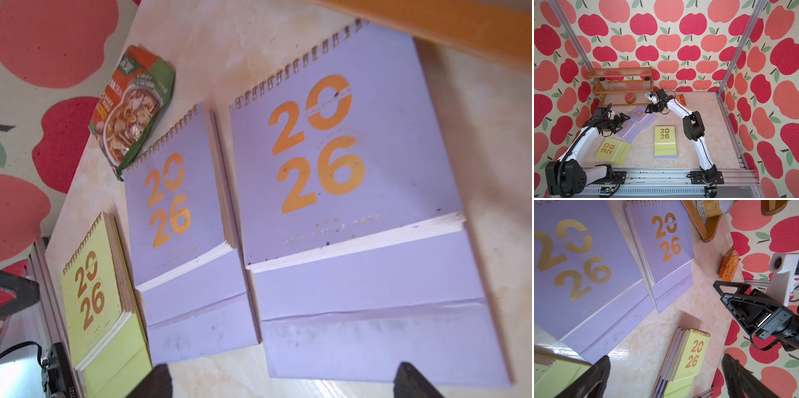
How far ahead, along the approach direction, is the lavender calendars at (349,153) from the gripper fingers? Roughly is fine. Looking down the gripper's axis, the fingertips are behind the lavender calendars at (349,153) by 14 centimetres.
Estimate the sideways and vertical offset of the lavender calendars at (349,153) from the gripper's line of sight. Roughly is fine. The sideways and vertical offset from the gripper's axis to the lavender calendars at (349,153) is 5 centimetres to the right and 3 centimetres up.
